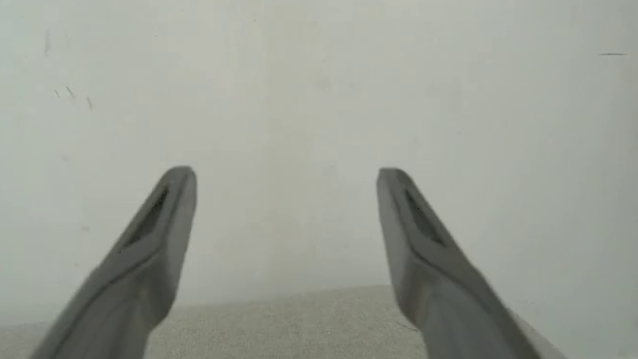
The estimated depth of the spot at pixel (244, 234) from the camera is 0.60 m.
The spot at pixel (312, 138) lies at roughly 0.57 m from the camera.
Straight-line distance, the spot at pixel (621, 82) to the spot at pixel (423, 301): 0.67 m.
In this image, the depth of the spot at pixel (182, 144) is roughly 0.54 m.
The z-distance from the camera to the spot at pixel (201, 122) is 0.54 m.
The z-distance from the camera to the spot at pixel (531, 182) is 0.65 m.
